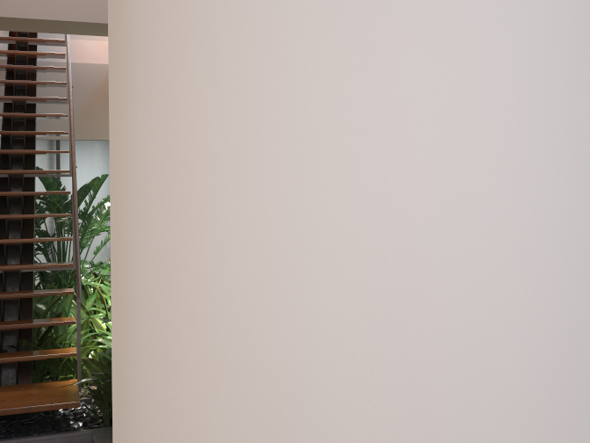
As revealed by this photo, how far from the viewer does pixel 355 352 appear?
12.4 inches

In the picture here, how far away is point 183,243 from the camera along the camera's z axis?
14.0 inches

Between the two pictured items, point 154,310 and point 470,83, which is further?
point 154,310

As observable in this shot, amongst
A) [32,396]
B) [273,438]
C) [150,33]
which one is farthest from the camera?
[32,396]

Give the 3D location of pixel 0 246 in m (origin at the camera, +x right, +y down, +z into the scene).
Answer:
(-2.05, 0.17, 5.60)

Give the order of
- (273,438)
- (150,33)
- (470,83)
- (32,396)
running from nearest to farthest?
1. (470,83)
2. (273,438)
3. (150,33)
4. (32,396)

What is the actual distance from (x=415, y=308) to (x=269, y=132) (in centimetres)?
10

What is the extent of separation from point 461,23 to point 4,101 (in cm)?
705

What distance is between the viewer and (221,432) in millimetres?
341

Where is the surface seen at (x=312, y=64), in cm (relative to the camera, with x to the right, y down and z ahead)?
(1, -6, 32)

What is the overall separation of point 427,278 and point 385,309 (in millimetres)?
21

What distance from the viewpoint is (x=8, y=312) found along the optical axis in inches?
208

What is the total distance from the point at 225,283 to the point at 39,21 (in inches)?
170

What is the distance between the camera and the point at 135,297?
0.39 m

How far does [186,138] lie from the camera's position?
1.15 ft

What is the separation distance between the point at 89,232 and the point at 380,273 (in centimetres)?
716

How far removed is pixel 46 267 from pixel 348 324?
209 inches

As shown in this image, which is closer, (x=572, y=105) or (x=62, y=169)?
(x=572, y=105)

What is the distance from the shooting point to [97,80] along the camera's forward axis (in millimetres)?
8477

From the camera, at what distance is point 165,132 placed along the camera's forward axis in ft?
1.19

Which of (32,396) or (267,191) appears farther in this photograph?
(32,396)

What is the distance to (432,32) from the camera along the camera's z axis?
311 mm

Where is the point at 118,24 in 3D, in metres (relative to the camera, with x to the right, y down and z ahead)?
(-0.09, -0.10, 0.41)
